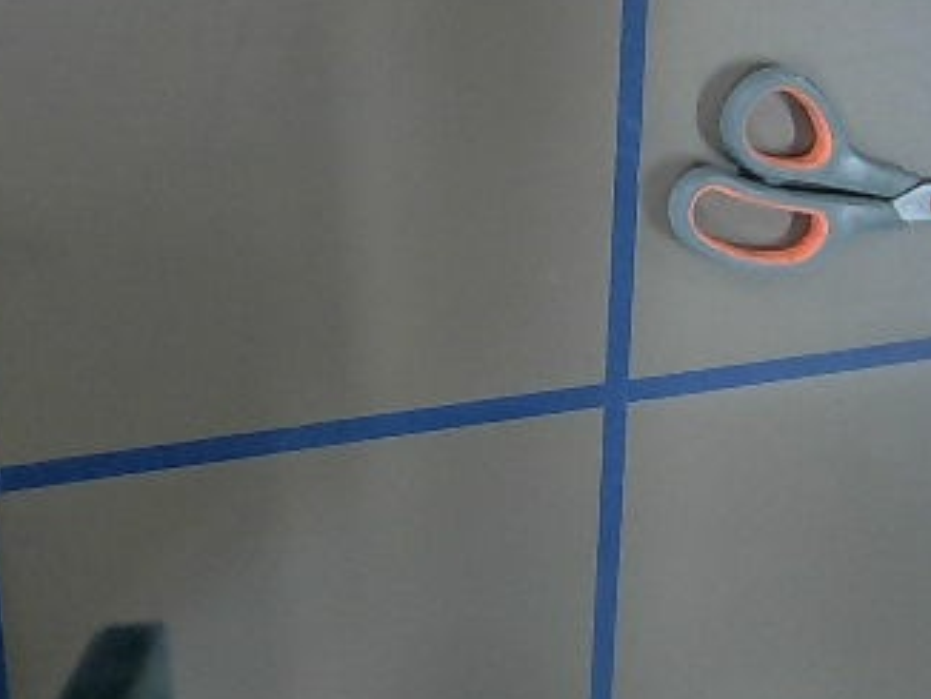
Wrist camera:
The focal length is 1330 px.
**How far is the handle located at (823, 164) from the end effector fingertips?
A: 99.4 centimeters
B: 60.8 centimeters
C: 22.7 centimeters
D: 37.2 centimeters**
D

